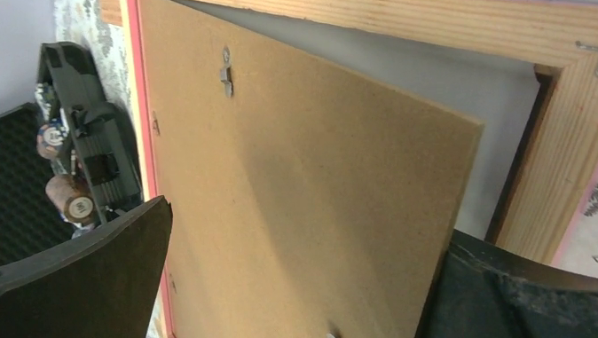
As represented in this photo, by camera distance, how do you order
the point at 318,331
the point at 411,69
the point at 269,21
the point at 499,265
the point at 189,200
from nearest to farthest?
the point at 499,265 → the point at 411,69 → the point at 318,331 → the point at 269,21 → the point at 189,200

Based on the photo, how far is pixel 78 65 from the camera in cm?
45.0

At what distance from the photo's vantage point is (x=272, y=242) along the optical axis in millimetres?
199

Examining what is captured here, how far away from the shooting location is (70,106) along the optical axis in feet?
1.42

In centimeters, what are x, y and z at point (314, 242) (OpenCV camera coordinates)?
(0.6, 3.1, 16.5)

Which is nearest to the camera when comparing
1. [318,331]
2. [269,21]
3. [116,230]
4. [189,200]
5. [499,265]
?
[499,265]

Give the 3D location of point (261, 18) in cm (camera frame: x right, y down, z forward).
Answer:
(-2.0, -8.1, 20.2)

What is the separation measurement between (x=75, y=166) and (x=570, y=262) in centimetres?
50.4

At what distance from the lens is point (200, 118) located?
0.808 feet

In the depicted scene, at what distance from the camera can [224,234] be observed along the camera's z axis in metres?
0.26

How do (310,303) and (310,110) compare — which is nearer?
(310,110)

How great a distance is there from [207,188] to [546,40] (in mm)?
209

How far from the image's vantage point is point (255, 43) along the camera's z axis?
0.17 metres

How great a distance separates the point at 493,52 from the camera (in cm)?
12.1

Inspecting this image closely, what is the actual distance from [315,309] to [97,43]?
0.42 meters

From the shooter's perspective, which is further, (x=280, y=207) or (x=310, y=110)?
(x=280, y=207)

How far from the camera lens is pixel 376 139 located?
12.1 cm

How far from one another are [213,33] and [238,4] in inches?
0.79

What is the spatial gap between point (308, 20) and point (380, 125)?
8.5 cm

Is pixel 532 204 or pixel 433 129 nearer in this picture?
pixel 433 129

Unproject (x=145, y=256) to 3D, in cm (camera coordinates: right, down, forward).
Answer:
(-4.9, 2.8, 12.1)

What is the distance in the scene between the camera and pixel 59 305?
0.240ft

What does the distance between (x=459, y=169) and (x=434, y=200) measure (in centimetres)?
1.2
